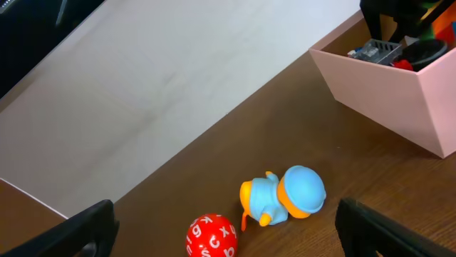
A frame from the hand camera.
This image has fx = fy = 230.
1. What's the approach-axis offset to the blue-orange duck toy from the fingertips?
Looking down the gripper's axis, the fingertips are behind the blue-orange duck toy by 0.14 m.
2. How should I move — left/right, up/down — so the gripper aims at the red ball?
Depth aside, aligning with the red ball needs a move of 0.02 m to the left and 0.16 m down.
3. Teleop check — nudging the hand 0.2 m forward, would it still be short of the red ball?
No
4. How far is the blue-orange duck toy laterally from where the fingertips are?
The sideways correction needed to align the end effector with the blue-orange duck toy is 0.05 m to the right.
